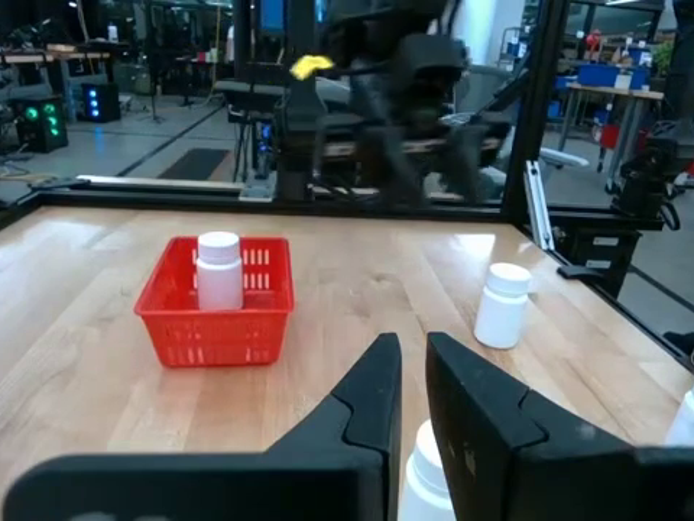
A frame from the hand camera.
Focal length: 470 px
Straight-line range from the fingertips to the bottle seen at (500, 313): 12.8 in.
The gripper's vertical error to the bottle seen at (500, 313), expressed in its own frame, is 5.0 in down.
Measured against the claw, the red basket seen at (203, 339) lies left.
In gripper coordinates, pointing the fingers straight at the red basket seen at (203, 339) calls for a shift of 5.2 in to the left and 4.6 in down.
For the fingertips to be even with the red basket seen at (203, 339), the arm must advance 8.5 in.
